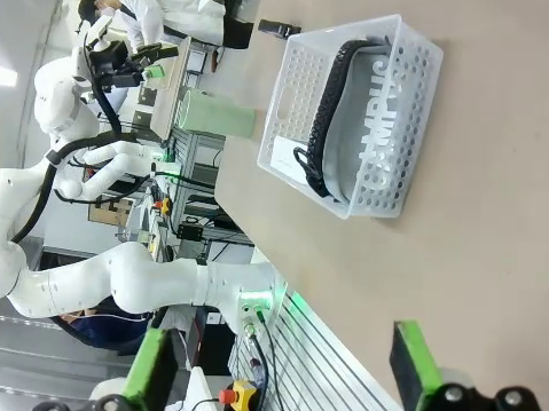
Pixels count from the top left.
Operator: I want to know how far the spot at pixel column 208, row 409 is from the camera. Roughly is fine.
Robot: I'd say 984 millimetres.
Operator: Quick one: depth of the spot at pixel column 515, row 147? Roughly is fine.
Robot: I'd estimate 313 millimetres.
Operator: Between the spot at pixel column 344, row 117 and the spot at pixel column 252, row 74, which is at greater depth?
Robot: That would be the spot at pixel column 252, row 74.
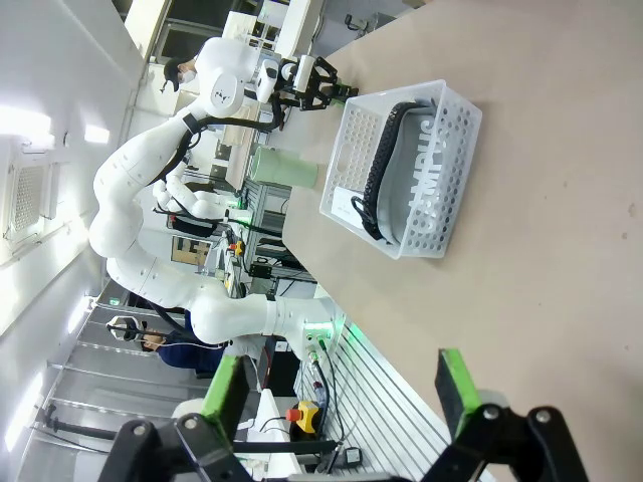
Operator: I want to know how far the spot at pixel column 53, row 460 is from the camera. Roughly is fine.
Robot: I'd say 2141 millimetres.
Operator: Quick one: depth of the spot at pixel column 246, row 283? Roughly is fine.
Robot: I'd estimate 2687 millimetres.
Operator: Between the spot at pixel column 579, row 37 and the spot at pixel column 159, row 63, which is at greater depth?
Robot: That would be the spot at pixel column 159, row 63.
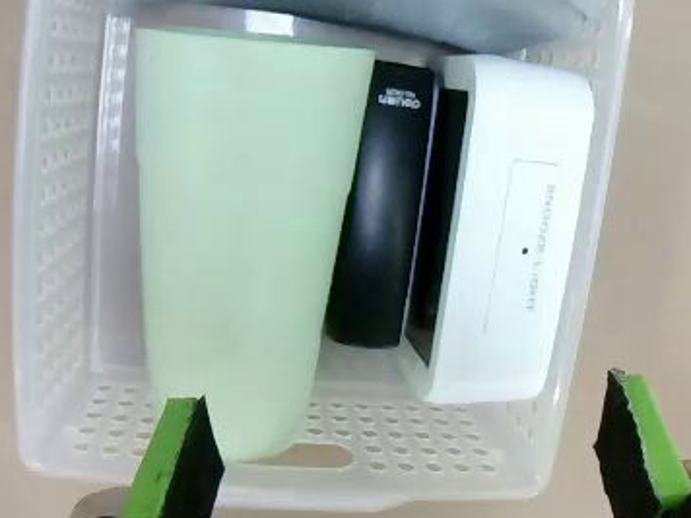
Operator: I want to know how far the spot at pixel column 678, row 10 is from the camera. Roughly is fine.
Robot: I'd say 257 millimetres.
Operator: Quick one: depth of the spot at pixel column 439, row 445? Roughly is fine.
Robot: I'd estimate 273 millimetres.
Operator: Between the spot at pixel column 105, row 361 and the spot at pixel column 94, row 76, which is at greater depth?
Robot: That would be the spot at pixel column 105, row 361.
